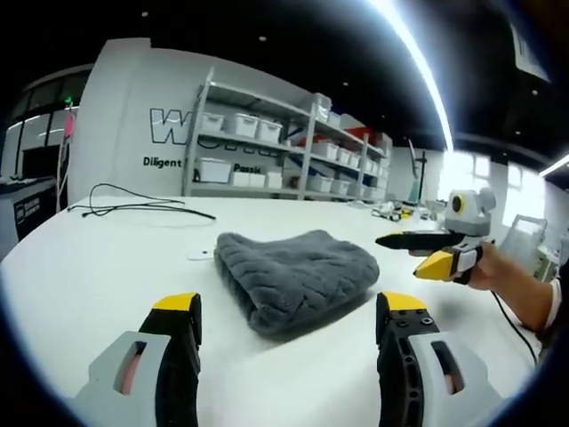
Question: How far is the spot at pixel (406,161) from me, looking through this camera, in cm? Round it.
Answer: 476 cm

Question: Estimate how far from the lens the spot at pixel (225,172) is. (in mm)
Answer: 2165 mm

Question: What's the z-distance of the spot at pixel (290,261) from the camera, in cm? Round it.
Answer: 21 cm

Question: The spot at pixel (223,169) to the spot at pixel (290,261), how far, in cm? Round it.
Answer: 215 cm

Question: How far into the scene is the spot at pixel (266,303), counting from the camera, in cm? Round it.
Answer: 14 cm

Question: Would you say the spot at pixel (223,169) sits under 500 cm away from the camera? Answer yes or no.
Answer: yes

